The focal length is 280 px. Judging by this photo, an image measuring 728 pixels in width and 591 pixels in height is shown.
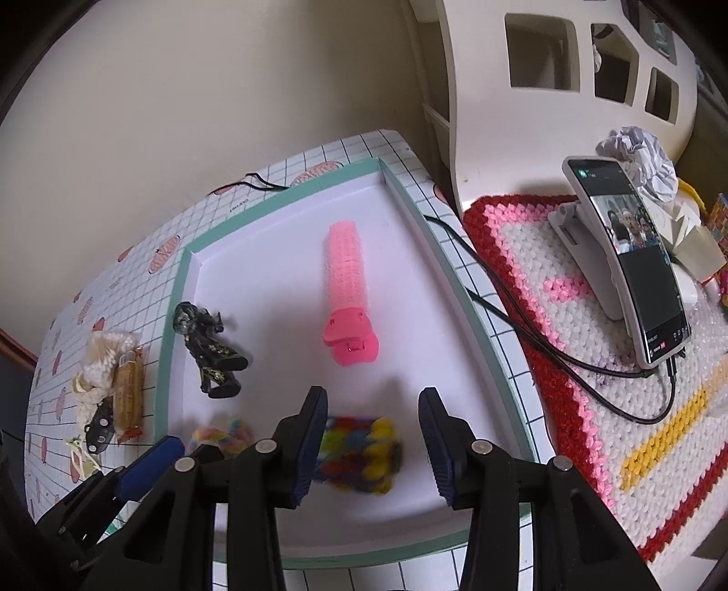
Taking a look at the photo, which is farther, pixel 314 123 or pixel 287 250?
pixel 314 123

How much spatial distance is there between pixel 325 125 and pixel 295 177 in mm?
162

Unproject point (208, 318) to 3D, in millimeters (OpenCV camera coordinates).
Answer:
(-121, -2, 186)

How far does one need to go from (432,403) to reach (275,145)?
49.0cm

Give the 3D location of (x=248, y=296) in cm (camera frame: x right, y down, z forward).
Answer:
(-10.3, -2.0, 22.3)

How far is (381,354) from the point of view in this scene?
0.170 m

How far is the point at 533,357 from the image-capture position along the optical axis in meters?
0.154

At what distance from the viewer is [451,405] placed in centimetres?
14.6

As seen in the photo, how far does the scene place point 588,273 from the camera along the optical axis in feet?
0.560

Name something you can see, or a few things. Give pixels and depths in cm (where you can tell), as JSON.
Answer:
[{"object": "colourful plastic link toy", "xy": [359, 448]}, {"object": "stand", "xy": [593, 267], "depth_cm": 17.0}, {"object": "hair tie", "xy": [222, 436]}, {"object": "crocheted mat", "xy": [587, 400], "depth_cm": 12.9}]

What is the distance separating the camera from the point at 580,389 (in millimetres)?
134

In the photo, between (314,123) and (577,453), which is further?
(314,123)

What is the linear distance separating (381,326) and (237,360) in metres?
0.098

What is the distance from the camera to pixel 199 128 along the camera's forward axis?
0.331 m

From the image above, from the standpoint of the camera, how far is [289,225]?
0.840 ft

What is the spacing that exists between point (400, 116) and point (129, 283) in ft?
1.755

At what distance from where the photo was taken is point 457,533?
3.92 inches
